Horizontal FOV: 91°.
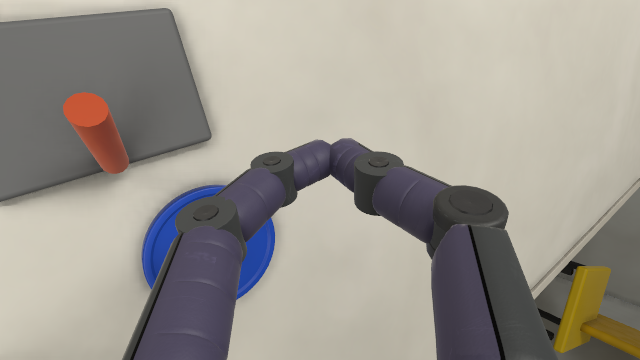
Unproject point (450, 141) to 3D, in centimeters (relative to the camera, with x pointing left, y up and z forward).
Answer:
(-17.0, 5.0, 41.4)

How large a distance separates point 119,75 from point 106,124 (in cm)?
7.4

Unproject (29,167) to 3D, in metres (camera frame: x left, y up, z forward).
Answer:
(0.166, 0.007, 0.182)

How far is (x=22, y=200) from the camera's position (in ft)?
0.625

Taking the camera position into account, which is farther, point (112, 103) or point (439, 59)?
point (439, 59)

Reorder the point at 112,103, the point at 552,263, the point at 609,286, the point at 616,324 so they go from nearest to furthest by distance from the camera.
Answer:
the point at 112,103 < the point at 552,263 < the point at 616,324 < the point at 609,286

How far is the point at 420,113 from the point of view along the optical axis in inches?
14.64

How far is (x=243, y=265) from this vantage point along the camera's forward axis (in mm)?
273

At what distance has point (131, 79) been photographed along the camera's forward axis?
0.201 m

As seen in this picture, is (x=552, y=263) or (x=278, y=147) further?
(x=552, y=263)

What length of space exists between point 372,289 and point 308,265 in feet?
0.352

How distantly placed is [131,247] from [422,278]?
0.357 meters

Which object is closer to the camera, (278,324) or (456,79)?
(278,324)

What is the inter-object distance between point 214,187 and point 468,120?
346 millimetres

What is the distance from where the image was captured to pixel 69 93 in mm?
185

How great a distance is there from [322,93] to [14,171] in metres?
0.221

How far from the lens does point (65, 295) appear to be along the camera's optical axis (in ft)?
0.694

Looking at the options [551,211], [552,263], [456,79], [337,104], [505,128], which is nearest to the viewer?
[337,104]

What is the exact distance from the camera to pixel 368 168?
0.109 meters

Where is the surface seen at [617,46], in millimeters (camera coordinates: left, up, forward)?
(-634, 285, 677)

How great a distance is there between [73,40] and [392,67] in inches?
10.57

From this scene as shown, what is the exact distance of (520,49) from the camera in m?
0.466

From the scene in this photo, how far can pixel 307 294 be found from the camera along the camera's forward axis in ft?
1.076
